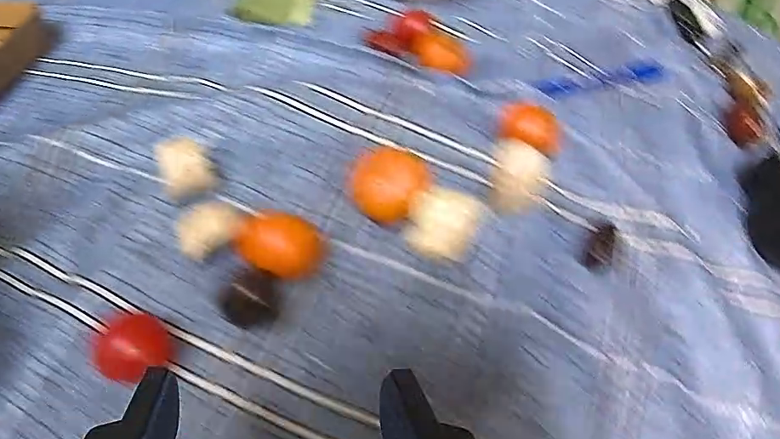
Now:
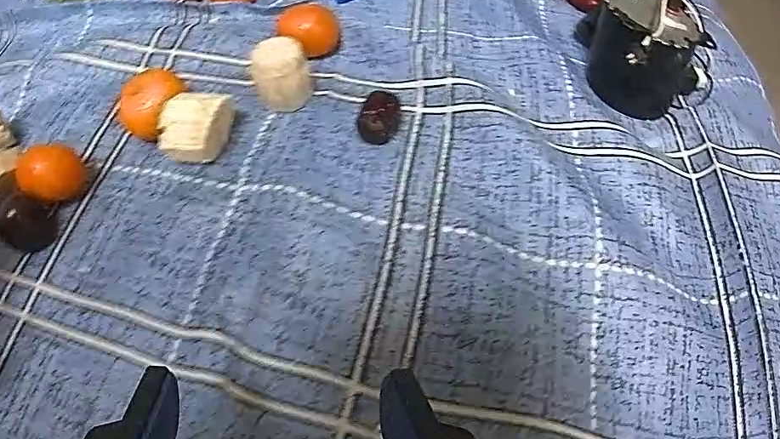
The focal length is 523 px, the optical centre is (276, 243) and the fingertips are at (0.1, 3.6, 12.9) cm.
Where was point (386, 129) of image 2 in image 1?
[605, 258]
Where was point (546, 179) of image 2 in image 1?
[718, 326]
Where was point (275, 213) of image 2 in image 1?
[514, 332]
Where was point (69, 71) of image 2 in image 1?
[270, 112]
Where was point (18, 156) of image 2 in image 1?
[244, 218]
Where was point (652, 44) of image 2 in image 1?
out of view
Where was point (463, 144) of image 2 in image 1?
[661, 283]
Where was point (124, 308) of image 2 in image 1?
[370, 415]
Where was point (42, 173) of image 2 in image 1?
[282, 249]
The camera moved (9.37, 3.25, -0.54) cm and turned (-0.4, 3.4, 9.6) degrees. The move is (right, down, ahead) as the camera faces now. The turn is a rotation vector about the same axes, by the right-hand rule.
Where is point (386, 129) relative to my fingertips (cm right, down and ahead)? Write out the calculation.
Match in image 1: (605, 258)
Lens distortion: too large to triangulate
Estimated depth: about 22.5 cm
Right of the camera: about 4.9 cm
Down from the camera: about -5.1 cm
Offset = (right, down, depth) - fingertips = (4.9, -5.1, 22.5) - (0.1, 3.6, 12.9) = (4.8, -8.7, 9.6) cm
If I closed now, would that point be between the fingertips? no
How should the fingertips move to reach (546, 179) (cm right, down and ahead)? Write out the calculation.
Match in image 1: (718, 326)
Lens distortion: too large to triangulate
Estimated depth: about 19.8 cm
Right of the camera: about 11.4 cm
Down from the camera: about -2.7 cm
Offset = (right, down, depth) - fingertips = (11.4, -2.7, 19.8) - (0.1, 3.6, 12.9) = (11.3, -6.3, 6.9) cm
If I closed now, would that point be between the fingertips? no
